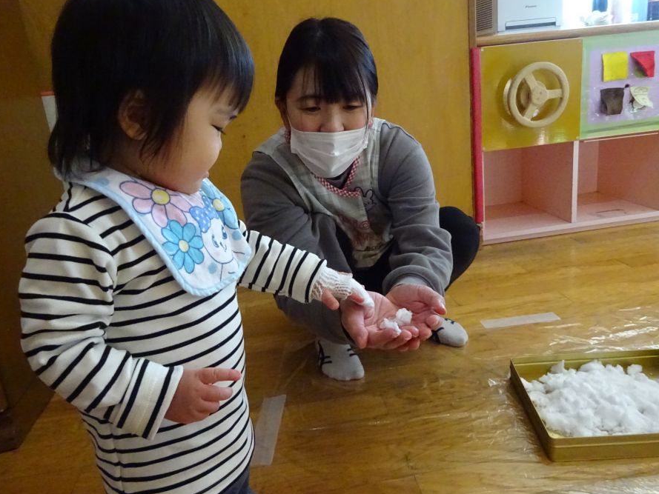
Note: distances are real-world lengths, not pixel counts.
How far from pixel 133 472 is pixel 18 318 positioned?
64cm

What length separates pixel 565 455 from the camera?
29.7 inches

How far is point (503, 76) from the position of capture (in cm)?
152

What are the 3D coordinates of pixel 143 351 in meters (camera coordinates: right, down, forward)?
(-0.17, 0.10, 0.49)

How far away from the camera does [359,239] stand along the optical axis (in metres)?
1.12

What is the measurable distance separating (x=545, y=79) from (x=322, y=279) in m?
1.25

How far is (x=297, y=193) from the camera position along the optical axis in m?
1.03

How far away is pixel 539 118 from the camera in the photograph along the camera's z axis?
5.21 ft

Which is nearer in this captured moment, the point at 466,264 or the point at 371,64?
the point at 371,64

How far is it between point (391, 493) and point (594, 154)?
180 centimetres

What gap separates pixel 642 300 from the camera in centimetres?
122

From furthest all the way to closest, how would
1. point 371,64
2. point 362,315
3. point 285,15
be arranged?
point 285,15 > point 371,64 > point 362,315

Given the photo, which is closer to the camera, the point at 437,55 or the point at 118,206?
the point at 118,206

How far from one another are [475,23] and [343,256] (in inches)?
34.7

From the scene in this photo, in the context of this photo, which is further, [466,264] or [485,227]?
[485,227]

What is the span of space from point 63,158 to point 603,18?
1.86m

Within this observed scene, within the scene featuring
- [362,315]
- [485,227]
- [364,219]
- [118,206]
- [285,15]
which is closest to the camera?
[118,206]

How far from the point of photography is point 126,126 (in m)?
0.47

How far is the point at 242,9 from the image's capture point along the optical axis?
1387 millimetres

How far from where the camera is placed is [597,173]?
82.2 inches

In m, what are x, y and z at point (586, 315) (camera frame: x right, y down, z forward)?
(0.59, 0.16, 1.17)

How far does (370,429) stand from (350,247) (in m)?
0.39

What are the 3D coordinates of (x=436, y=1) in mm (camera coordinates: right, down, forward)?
(303, -692, 1442)
